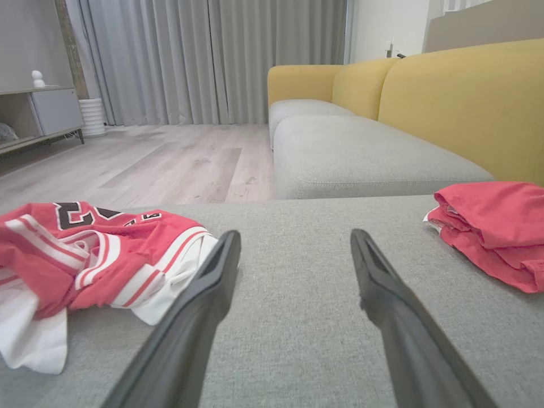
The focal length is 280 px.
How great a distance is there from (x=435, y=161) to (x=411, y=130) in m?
0.590

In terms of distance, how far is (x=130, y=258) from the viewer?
0.721 feet

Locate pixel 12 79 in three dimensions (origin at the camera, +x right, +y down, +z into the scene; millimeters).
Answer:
(-2108, -1014, 2335)

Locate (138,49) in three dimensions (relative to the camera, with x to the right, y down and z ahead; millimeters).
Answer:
(-1539, -1789, 3338)

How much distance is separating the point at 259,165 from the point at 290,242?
1.678 m

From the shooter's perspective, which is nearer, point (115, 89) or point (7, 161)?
point (7, 161)

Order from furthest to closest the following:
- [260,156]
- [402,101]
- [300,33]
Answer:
[300,33], [260,156], [402,101]

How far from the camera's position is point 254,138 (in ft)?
9.091

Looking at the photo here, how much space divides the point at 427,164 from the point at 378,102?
1080 millimetres

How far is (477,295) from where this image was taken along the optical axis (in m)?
0.224

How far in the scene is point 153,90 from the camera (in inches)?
138.67

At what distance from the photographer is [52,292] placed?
0.216 metres

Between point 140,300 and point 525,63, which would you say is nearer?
point 140,300

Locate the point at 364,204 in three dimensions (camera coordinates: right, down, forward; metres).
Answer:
(0.143, 0.000, 0.417)

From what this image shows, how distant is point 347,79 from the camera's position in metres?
2.198

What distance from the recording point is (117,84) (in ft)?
11.401

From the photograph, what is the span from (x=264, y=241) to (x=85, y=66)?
13.227 feet

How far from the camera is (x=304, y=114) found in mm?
1629

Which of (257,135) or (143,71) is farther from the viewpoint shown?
(143,71)

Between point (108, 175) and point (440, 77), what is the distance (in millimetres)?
1863

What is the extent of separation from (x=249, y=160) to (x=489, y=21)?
1.538 m

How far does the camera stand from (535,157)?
0.620 meters

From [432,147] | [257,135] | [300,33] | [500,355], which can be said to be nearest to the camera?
[500,355]
